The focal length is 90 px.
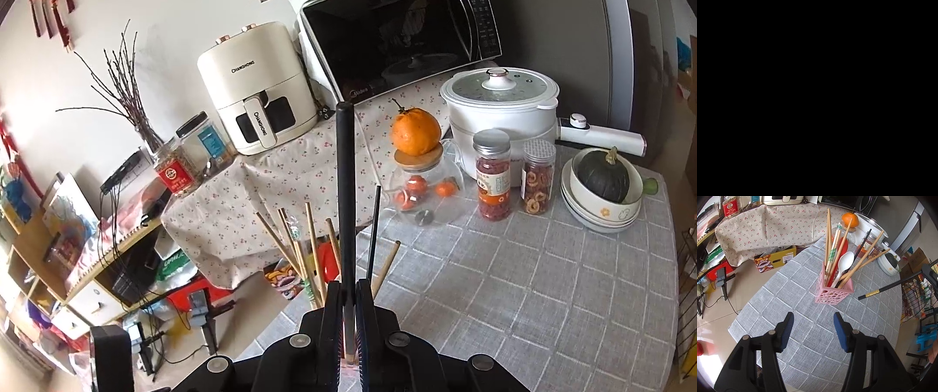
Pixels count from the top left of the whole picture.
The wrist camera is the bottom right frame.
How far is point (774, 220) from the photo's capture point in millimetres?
356

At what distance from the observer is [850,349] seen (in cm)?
6.2

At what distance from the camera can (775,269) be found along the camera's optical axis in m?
0.597

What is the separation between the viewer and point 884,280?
40.0cm

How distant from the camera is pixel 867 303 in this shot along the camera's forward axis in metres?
0.312

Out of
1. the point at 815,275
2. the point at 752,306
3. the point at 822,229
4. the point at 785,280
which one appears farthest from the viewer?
the point at 822,229

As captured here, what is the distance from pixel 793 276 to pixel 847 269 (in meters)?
0.171

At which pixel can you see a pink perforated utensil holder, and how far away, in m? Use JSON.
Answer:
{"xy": [833, 292], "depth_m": 0.210}

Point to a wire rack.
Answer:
(919, 292)

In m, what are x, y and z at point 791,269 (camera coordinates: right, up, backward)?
(-0.075, 0.073, -0.310)

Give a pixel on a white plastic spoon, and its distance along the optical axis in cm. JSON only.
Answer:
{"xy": [844, 263], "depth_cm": 21.1}

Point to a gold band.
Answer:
[872,293]

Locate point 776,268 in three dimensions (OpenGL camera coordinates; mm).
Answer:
(-254, 158, -598)

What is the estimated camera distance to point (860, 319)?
0.279 meters

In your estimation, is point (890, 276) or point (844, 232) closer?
point (844, 232)

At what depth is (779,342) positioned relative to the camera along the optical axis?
0.217ft

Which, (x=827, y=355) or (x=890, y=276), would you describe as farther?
(x=890, y=276)

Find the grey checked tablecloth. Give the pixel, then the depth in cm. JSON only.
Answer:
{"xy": [781, 292], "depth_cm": 26.8}

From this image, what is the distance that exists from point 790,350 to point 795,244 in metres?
0.551

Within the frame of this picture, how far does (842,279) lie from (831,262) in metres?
0.054

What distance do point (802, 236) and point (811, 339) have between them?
21.88 inches

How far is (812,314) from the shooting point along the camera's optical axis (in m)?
0.259
